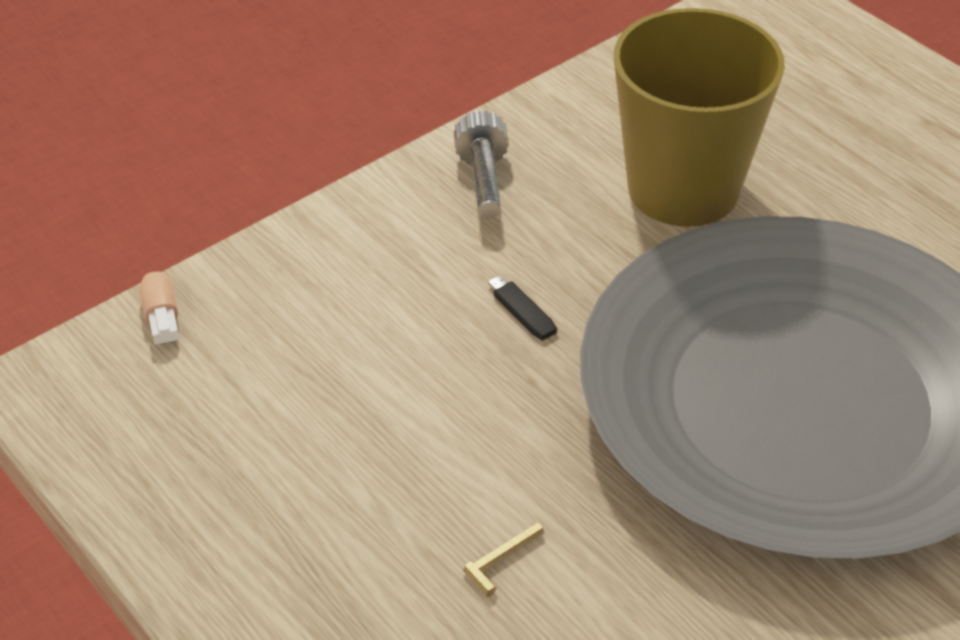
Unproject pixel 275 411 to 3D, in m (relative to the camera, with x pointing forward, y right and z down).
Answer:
(0.720, -0.094, 0.042)

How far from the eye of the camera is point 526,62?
2137 mm

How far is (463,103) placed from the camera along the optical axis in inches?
81.74

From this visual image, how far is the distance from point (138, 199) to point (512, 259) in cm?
124.6

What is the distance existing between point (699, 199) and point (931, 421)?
0.16 metres

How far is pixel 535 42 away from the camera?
216.8 cm

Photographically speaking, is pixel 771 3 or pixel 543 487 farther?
pixel 771 3

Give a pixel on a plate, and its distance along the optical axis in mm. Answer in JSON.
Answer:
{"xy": [785, 384], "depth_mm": 724}

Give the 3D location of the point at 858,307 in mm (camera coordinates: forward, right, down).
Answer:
(755, 181, -6)

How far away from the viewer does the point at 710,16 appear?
0.79m

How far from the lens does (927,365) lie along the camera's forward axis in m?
0.73

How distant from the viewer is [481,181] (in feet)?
2.63

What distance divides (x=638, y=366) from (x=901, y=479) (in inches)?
4.98

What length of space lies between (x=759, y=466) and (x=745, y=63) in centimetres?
21.9

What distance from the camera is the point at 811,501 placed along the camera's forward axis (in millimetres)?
677

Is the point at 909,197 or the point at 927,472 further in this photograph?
the point at 909,197

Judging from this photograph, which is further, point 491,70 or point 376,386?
point 491,70

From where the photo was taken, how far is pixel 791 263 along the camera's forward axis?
2.516 feet
